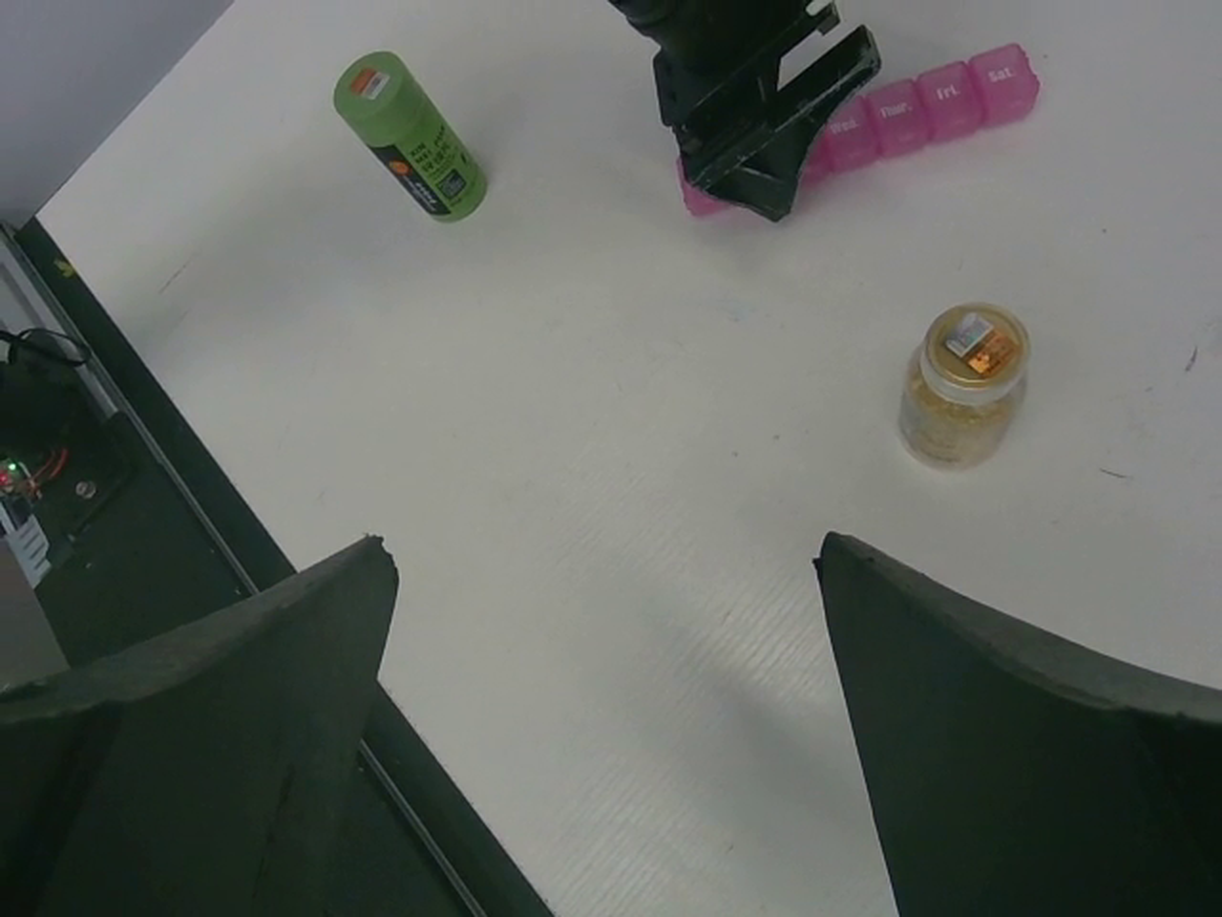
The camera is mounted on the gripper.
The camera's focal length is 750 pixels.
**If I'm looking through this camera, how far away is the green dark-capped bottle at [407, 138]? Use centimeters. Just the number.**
45.1

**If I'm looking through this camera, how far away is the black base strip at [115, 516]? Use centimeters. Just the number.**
53.4

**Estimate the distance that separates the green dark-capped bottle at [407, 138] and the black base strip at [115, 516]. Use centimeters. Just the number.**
34.3

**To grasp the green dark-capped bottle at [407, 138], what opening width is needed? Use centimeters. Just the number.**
4.8

